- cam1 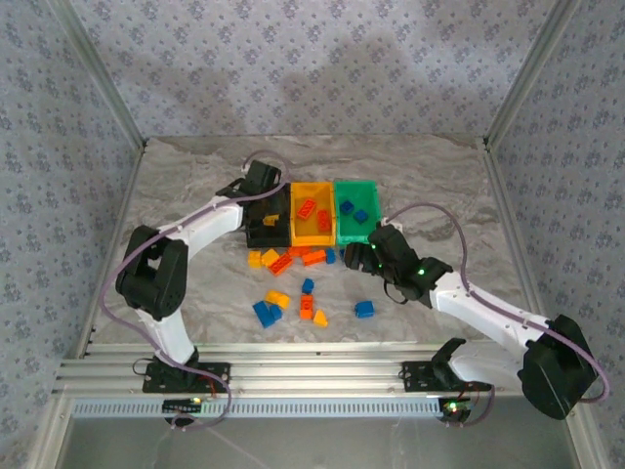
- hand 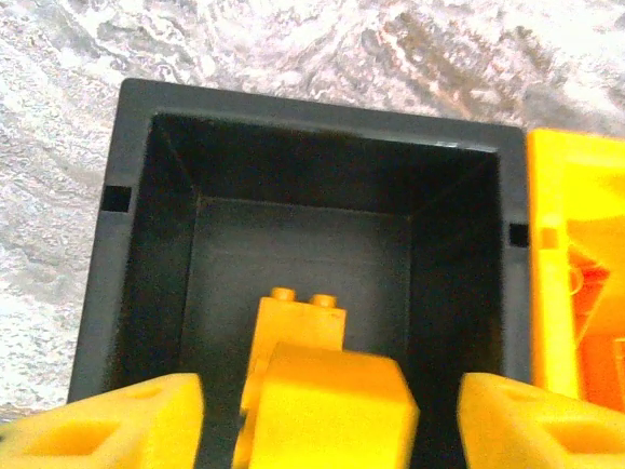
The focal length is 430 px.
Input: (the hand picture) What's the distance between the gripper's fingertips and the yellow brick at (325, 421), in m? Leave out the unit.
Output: 0.017
